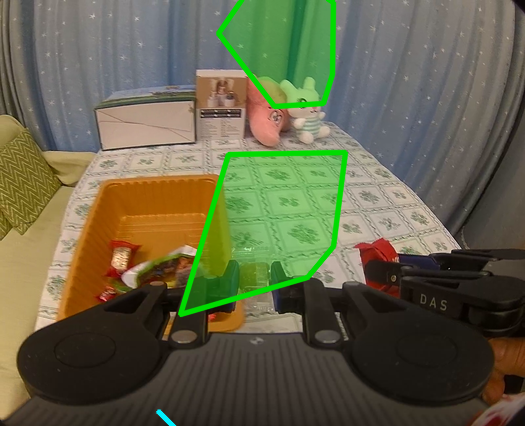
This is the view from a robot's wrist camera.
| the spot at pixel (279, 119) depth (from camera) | 26.3 inches |
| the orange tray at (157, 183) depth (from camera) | 15.5 inches |
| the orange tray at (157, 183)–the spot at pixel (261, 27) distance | 25.5 inches |
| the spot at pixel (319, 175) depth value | 22.3 inches |
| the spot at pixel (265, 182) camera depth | 20.4 inches |
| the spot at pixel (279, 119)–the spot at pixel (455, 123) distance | 37.3 inches |
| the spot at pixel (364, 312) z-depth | 2.7 inches |
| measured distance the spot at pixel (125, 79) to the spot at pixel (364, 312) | 42.4 inches |
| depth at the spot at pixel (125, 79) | 31.3 inches |
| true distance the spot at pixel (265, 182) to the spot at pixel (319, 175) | 5.5 inches |
